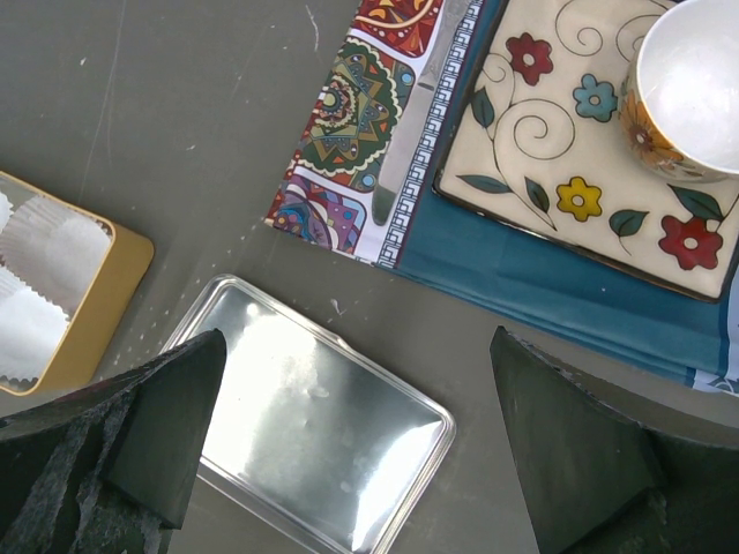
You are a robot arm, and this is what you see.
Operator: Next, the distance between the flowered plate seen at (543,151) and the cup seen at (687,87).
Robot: 0.110 m
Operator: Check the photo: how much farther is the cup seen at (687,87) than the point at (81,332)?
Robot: 0.043 m
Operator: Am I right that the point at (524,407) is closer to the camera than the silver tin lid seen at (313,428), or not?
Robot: yes
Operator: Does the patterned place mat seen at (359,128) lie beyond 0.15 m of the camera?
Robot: yes
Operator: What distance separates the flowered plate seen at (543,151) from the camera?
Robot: 0.322 m
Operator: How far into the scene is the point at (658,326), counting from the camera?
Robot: 0.310 m
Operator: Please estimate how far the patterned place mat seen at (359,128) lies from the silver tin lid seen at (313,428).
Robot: 0.213 m
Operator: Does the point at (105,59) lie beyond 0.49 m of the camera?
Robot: no
